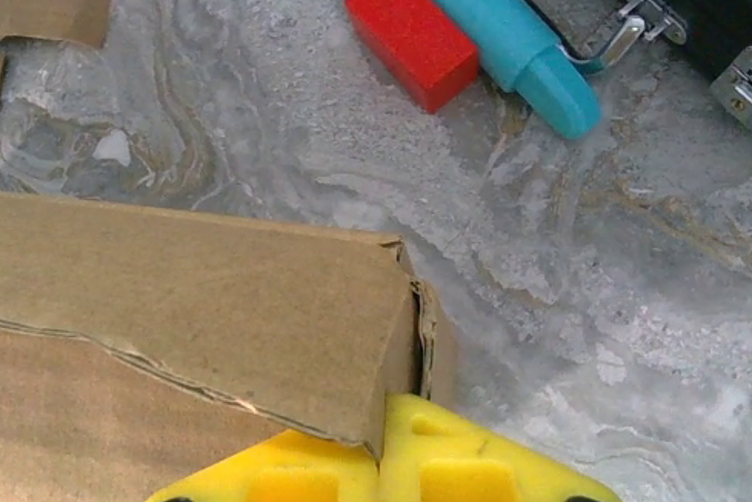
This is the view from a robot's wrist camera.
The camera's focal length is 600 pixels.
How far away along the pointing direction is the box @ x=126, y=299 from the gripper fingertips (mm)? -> Approximately 7 millimeters
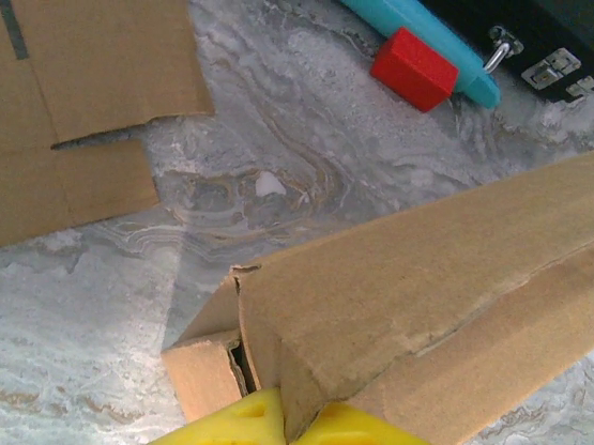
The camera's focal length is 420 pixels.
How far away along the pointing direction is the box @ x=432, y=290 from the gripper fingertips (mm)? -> Approximately 17 millimeters
